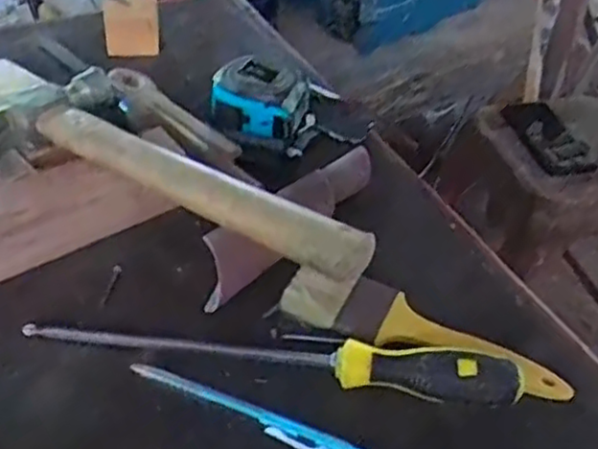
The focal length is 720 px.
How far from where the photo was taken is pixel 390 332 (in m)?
0.43

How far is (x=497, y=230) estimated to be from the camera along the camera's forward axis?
108.0cm

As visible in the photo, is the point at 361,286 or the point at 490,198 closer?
the point at 361,286

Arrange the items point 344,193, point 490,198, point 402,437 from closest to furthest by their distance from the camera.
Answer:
point 402,437
point 344,193
point 490,198

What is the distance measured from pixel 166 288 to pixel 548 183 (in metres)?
0.62

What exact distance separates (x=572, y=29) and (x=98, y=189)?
98.7 centimetres

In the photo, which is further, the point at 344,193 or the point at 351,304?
the point at 344,193

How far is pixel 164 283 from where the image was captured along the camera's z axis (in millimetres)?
463

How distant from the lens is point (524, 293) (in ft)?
1.57

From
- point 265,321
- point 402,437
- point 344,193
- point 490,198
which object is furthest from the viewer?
point 490,198

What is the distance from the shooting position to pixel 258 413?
1.289 feet

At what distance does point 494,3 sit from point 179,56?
2.091ft

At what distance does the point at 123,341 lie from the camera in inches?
16.58

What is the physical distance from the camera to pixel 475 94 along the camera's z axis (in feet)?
4.01

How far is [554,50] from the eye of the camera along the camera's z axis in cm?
128.3

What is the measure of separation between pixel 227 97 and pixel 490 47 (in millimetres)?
726

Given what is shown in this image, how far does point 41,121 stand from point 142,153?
84 millimetres

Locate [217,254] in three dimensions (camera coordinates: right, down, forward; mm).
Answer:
(-50, 19, 445)

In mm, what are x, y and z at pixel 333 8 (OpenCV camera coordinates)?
(44, -272, 906)

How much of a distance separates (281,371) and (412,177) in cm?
20.8

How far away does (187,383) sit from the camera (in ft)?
1.33

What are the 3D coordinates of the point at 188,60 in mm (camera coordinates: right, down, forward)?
(-104, -154, 680)

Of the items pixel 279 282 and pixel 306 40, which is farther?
pixel 306 40
